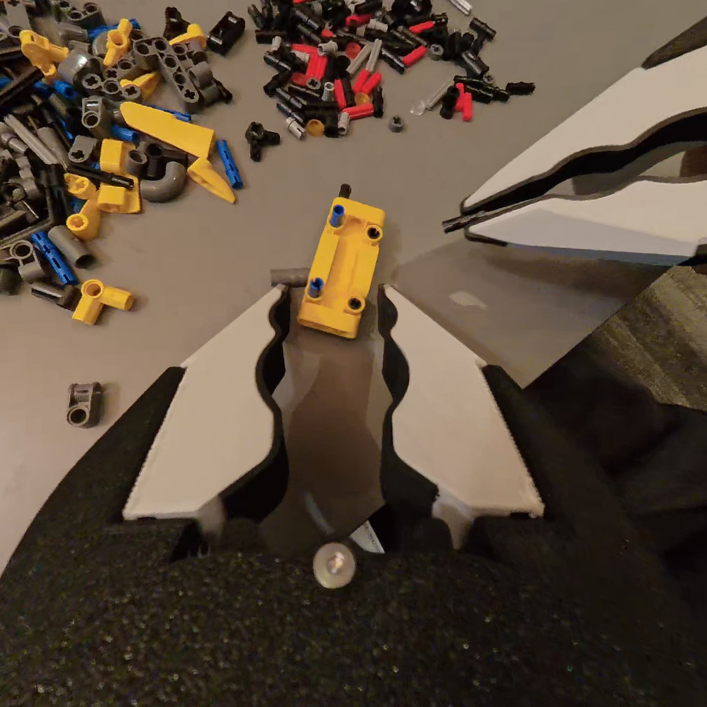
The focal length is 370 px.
Q1. From the camera, how far is the surface at (x=222, y=432), in millimetres? Roughly is fine.
A1. 76 millimeters.

Q2. what depth is the grey table at (x=181, y=344) at
Measure in millimetres. Roughly is fine.
A2. Somewhere near 141 millimeters.

Q3. Which has the larger depth value, the yellow brick assembly at (x=342, y=268) or the surface at (x=420, y=316)?
A3. That's the yellow brick assembly at (x=342, y=268).

Q4. What's the spatial distance between the lone grey connector at (x=85, y=404) and the grey table at (x=181, y=344), in millimetres? Roughly is fine.
A4. It's about 36 millimeters.

Q5. I need to know if the lone grey connector at (x=85, y=404) is closer than 57 millimeters to the camera. Answer yes or no.
A5. No

Q6. Give me the depth of the small black pin at (x=457, y=223). Measure in millimetres. Roughly is fine.
A6. I'd estimate 141 millimeters.

